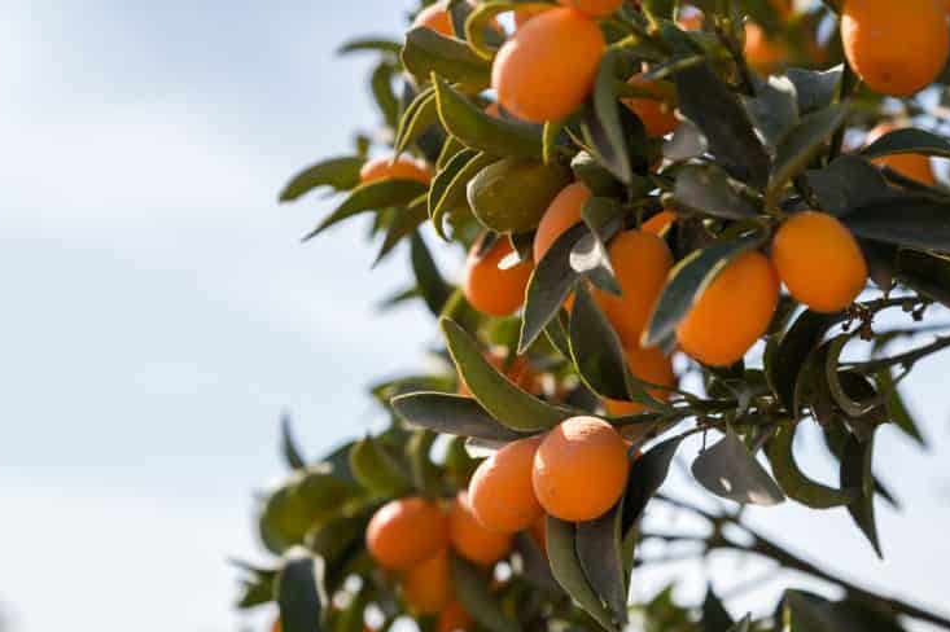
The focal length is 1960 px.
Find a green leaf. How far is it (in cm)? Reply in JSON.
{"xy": [933, 227], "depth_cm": 53.5}
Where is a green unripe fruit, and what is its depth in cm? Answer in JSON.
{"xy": [515, 194], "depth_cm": 58.1}
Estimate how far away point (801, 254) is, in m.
0.515
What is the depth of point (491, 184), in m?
0.577
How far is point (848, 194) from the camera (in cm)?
54.8
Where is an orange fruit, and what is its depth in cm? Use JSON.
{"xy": [548, 66], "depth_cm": 52.4}
